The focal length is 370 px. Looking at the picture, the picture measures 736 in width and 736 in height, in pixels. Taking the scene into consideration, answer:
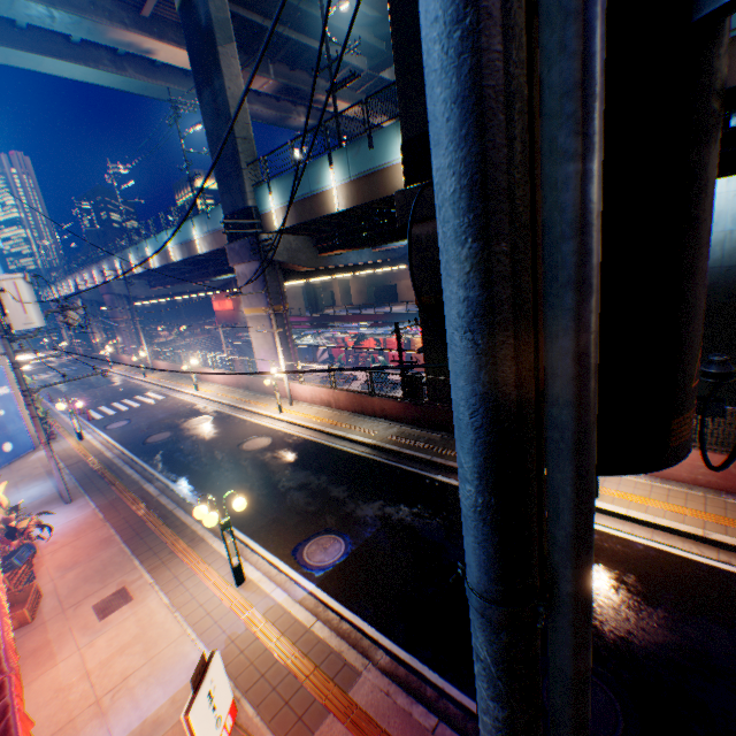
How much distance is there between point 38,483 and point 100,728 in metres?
12.8

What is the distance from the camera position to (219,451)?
16.0m

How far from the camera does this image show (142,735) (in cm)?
571

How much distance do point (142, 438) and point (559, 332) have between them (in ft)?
71.5

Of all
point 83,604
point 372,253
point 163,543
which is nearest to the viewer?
point 83,604

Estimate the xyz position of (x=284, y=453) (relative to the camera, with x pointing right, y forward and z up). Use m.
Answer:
(-3.37, 14.89, -3.47)

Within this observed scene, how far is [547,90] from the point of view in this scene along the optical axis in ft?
2.59

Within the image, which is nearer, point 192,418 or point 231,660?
point 231,660

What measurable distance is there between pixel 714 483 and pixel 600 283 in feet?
38.0

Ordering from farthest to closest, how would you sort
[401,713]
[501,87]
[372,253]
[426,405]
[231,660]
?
[372,253]
[426,405]
[231,660]
[401,713]
[501,87]

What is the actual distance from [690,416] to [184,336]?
62.3 m

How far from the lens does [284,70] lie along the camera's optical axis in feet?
106

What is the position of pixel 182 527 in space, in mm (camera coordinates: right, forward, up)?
(-5410, 10719, -4639)

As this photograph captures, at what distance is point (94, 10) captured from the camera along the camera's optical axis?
2222 cm

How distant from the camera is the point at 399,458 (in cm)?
1324

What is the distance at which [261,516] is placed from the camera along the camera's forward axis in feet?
36.2

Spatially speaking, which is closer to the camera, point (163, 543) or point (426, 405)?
point (163, 543)

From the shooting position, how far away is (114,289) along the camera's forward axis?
42969 mm

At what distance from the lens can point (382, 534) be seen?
9.60 m

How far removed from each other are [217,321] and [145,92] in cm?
3816

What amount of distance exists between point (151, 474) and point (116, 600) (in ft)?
23.2

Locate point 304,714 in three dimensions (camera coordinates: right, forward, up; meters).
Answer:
(-0.98, 5.68, -5.35)

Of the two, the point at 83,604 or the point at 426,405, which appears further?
the point at 426,405
